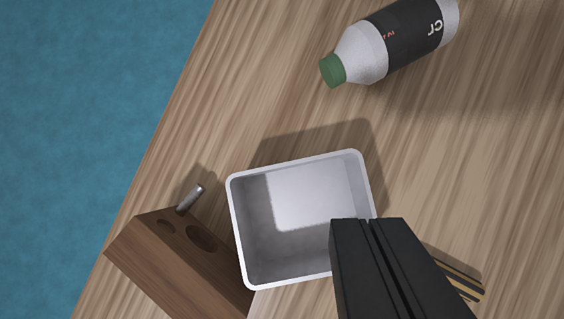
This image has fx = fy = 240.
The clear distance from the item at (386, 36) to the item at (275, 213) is 6.3 cm.
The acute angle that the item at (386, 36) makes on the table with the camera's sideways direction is 28°.
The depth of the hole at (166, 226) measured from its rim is 0.4 cm.
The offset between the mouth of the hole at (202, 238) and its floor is 1.4 cm.
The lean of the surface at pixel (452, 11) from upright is 65°.
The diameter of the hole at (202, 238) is 3.7 cm.
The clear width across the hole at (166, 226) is 1.8 cm.
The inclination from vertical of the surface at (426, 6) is 86°.
